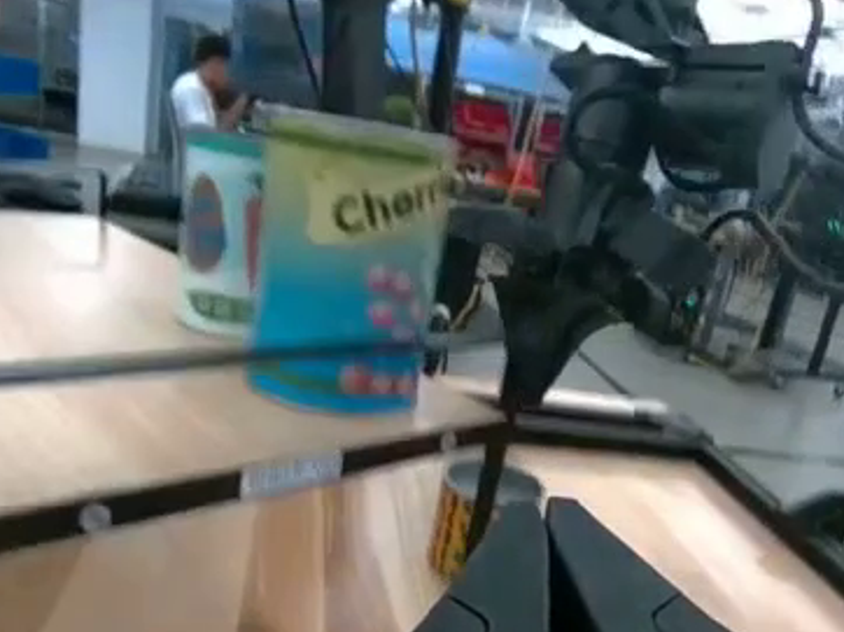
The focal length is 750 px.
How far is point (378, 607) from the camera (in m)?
0.421
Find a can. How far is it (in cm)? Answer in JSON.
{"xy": [222, 155], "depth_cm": 31.3}
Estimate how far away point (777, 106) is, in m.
0.389
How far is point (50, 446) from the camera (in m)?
0.210
